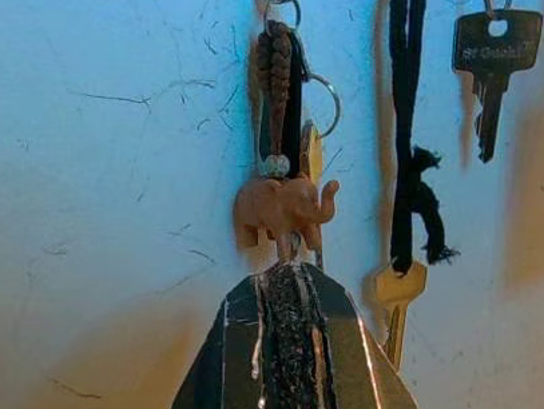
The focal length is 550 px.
Is point (332, 324) more distant from the camera than 7in? Reply YES or NO. -> NO
What's the camera depth reading for point (513, 297)? -> ~9.5in
am i right that point (202, 230) is further from camera than point (409, 62)
Reply YES or NO. -> NO
Tell me whether point (213, 274) is closer to the camera than point (460, 96). Reply YES or NO. -> YES
Looking at this photo, what's the depth of point (338, 40)? -> ~5.9in
how far between point (202, 230) and point (460, 96) -> ~4.0in
